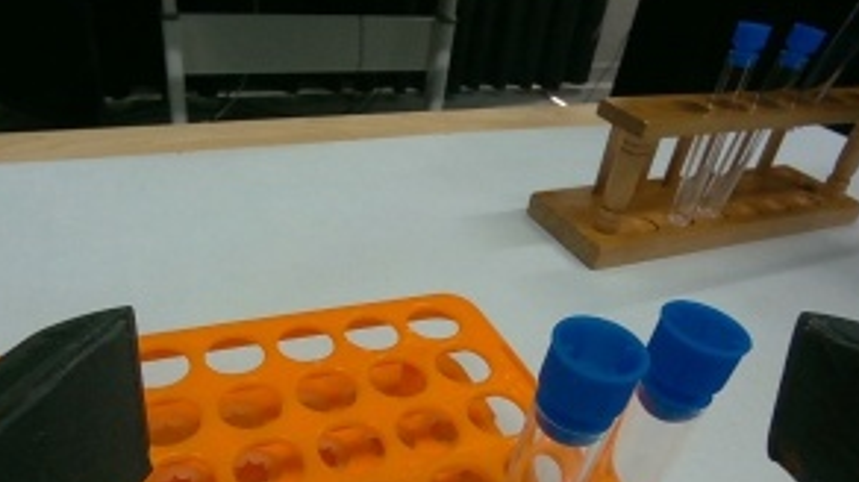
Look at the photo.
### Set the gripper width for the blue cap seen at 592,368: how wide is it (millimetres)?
Approx. 14 millimetres

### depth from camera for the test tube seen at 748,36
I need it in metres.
Approx. 0.333 metres

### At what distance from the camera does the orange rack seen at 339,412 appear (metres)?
Approx. 0.182 metres

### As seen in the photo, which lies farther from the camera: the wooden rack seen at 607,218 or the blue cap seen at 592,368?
The wooden rack

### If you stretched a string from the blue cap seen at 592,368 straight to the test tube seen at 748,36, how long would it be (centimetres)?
Approx. 31.1 centimetres

